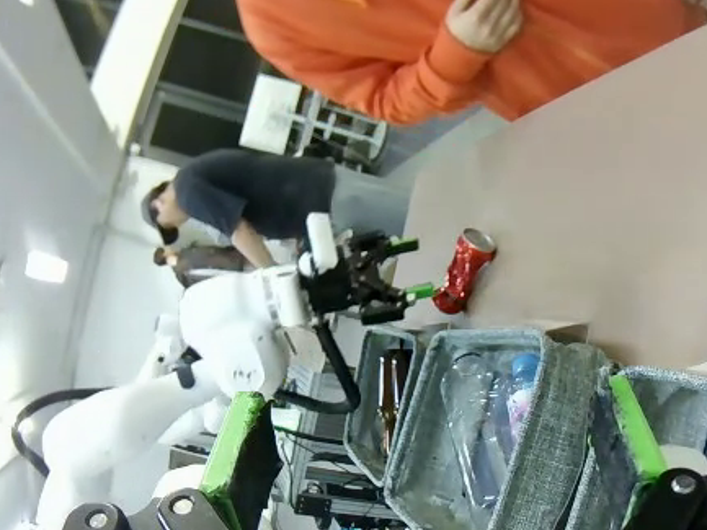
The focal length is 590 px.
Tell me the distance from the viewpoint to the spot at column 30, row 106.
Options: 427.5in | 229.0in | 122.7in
122.7in
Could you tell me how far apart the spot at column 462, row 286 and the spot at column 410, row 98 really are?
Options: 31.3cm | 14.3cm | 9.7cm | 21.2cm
31.3cm
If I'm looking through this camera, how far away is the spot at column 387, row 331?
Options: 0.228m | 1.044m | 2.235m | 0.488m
1.044m
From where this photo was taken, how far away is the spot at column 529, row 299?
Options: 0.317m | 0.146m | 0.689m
0.689m
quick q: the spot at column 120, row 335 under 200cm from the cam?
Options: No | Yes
No
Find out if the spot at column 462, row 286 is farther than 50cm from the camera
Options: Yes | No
Yes
